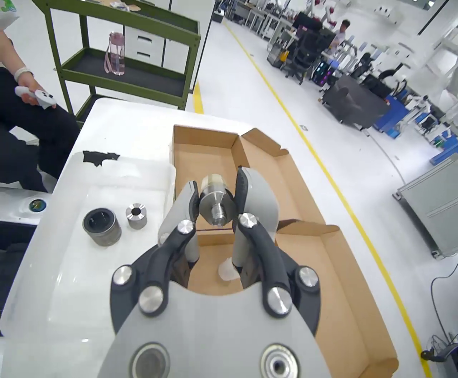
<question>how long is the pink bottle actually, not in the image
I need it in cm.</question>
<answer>Physically, the pink bottle is about 21.5 cm in length.</answer>
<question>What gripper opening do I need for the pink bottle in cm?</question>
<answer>The physical width of the pink bottle comes out to 10.3 cm.</answer>
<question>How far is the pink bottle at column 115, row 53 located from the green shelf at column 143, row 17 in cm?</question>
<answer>In the real scene, the pink bottle and the green shelf are separated by 38.2 cm, point to point.</answer>
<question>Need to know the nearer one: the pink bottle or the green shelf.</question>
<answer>Comparing the pink bottle with the green shelf, the nearer to the camera is the green shelf.</answer>
